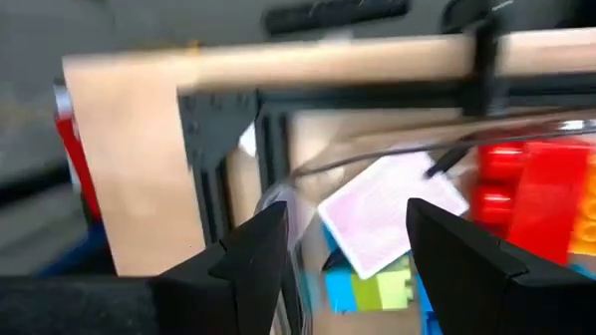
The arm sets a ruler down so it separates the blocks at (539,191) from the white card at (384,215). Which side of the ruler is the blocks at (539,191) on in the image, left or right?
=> right
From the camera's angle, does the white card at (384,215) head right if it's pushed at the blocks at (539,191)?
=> yes
